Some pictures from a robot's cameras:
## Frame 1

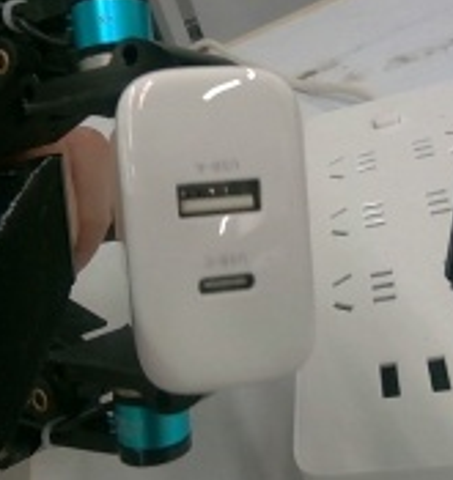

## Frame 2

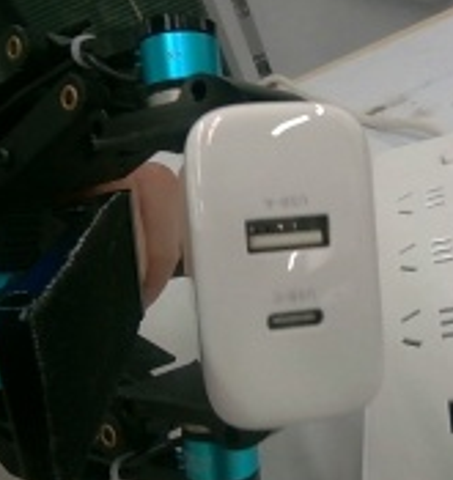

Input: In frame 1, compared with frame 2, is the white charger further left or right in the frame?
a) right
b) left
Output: b
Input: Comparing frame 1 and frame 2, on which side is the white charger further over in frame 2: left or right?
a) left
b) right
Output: b
